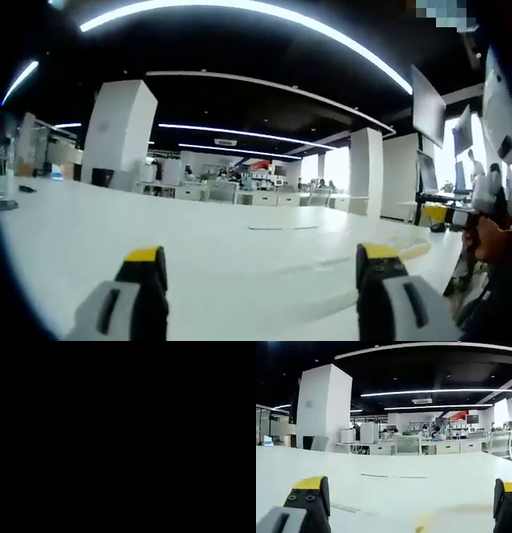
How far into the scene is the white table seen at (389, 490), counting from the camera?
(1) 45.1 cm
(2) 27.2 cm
(1)
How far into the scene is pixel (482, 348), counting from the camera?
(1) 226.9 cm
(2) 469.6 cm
(1)
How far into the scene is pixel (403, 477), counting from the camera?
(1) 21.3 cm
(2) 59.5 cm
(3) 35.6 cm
(2)
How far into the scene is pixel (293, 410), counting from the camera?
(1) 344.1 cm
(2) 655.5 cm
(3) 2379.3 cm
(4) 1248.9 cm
(1)
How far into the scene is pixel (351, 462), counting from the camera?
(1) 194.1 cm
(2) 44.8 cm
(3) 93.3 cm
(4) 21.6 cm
(3)
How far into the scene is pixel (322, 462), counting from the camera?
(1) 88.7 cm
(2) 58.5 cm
(1)
